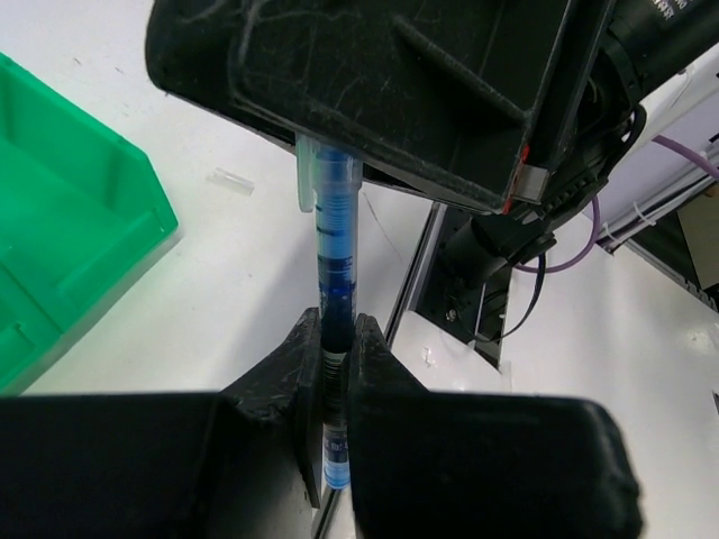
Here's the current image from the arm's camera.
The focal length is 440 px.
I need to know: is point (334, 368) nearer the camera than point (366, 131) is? No
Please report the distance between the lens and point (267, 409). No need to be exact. 69 mm
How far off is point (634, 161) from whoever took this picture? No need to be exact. 659 mm
